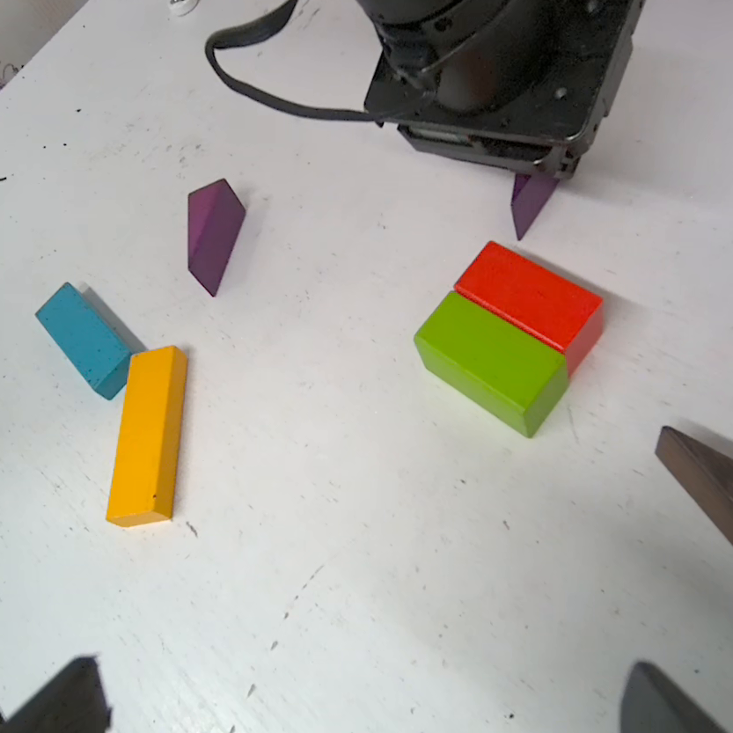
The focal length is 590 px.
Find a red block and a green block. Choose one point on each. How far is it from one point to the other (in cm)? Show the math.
Red block: at (526, 289), depth: about 26.4 cm
Green block: at (488, 359), depth: about 25.6 cm
Difference in the image plane: about 3.4 cm
Depth difference = 26.4 - 25.6 = 0.8 cm
Total distance = sqrt(difference in the image plane^2 + depth difference^2) = sqrt(3.4^2 + 0.8^2) = 3.5 cm
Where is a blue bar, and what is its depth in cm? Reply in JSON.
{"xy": [82, 337], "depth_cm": 36.5}
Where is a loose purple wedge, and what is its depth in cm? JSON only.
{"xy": [214, 236], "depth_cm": 36.2}
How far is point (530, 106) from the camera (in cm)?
23.0
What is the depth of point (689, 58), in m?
0.330
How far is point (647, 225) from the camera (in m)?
0.291
